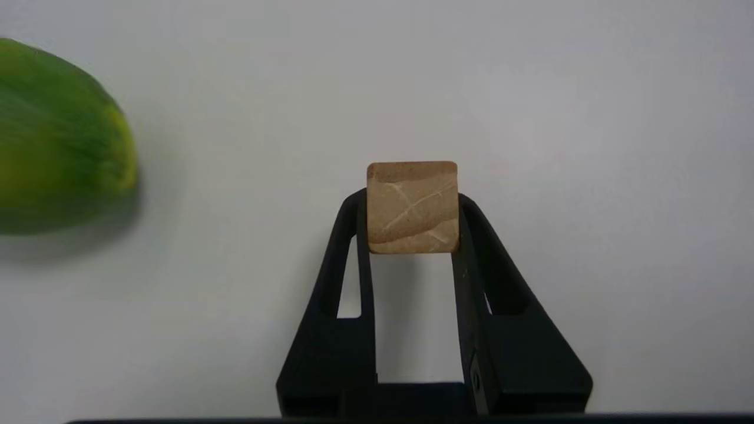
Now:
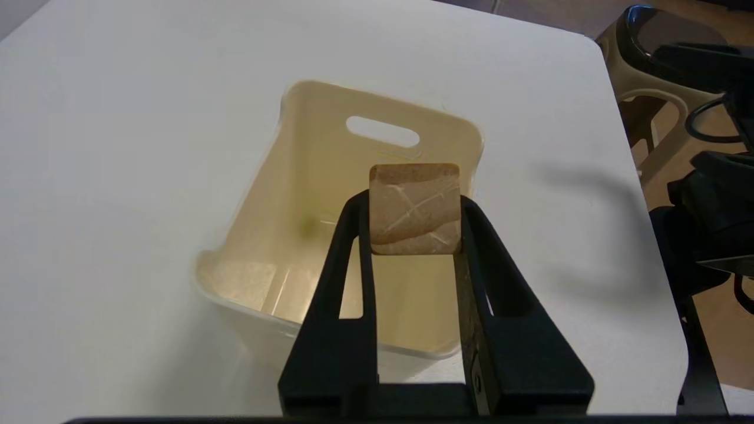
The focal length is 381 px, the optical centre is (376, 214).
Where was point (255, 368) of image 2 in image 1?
out of view
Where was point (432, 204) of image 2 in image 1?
moved
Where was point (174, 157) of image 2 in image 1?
out of view
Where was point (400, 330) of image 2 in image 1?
out of view
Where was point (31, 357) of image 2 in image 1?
out of view
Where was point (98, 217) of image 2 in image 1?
out of view
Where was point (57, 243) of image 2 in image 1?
out of view
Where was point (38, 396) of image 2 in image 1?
out of view
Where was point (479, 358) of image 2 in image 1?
on the gripper
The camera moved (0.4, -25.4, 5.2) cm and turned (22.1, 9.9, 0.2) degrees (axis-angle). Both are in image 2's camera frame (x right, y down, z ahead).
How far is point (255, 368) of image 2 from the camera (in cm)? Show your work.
Same point in image 1: out of view, so can't triangulate
Depth by eye ≈ 23.5 cm
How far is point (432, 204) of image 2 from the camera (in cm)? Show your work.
Same point in image 1: it moved, so can't triangulate
Depth by eye ≈ 10.9 cm
